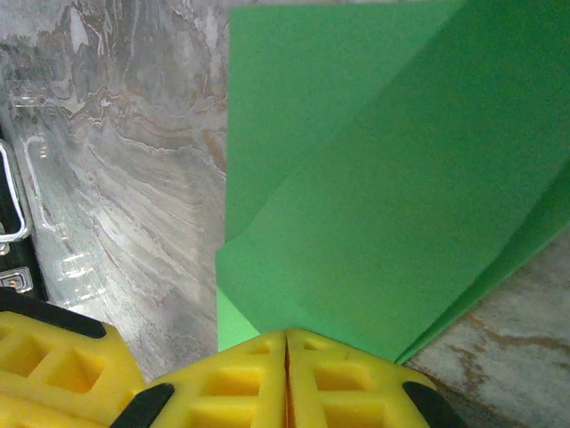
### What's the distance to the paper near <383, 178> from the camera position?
about 64 mm

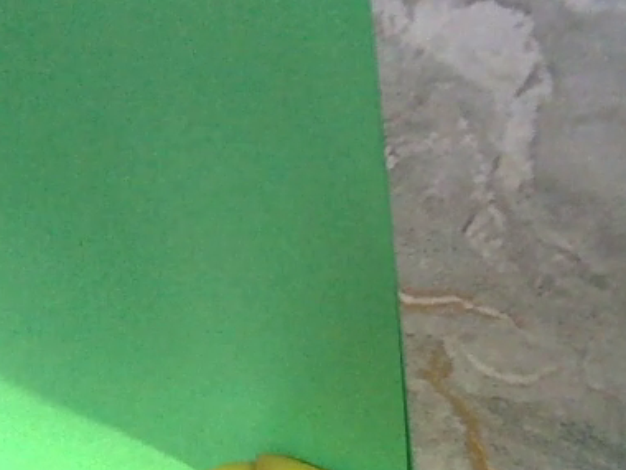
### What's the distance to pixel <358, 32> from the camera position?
about 67 mm

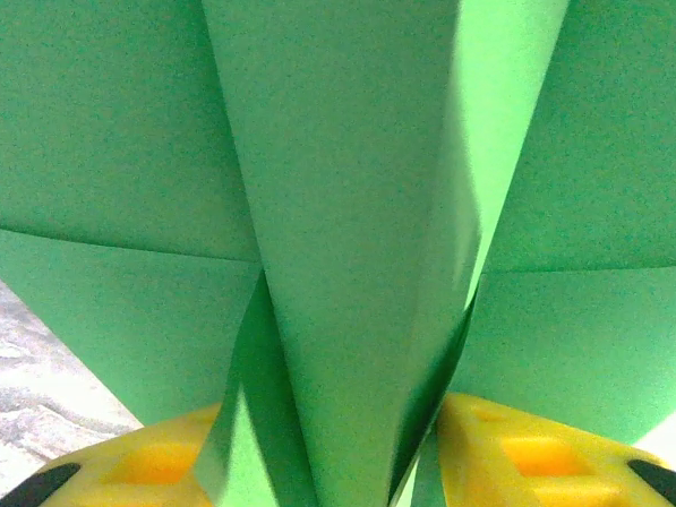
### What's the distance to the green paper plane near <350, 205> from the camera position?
about 61 mm

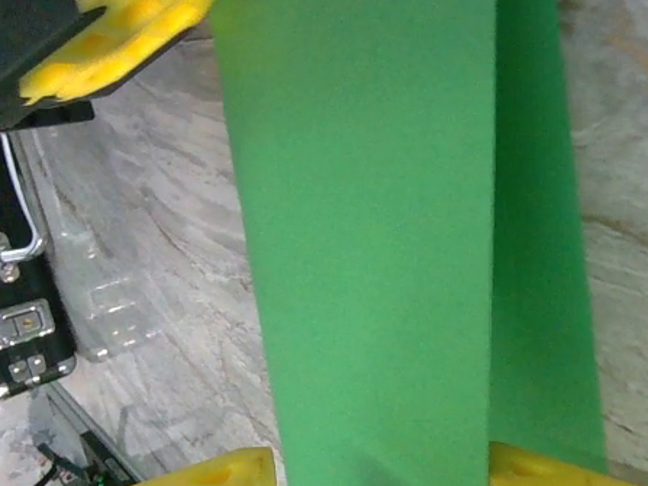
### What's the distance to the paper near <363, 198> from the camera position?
about 113 mm

